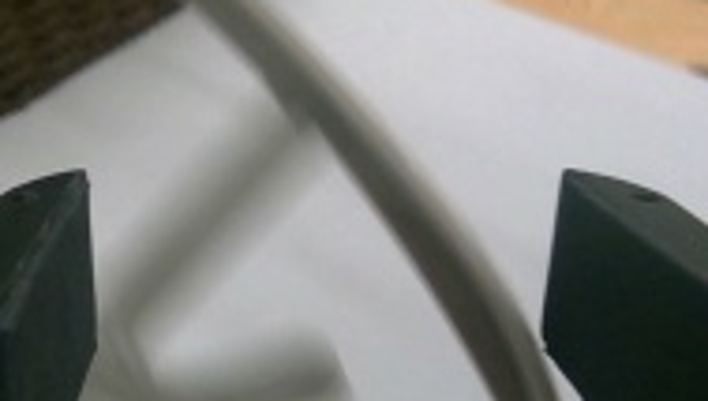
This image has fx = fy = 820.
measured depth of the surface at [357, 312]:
317 mm
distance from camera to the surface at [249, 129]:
395 mm
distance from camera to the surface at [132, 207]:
360 mm
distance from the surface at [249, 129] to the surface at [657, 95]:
194 mm
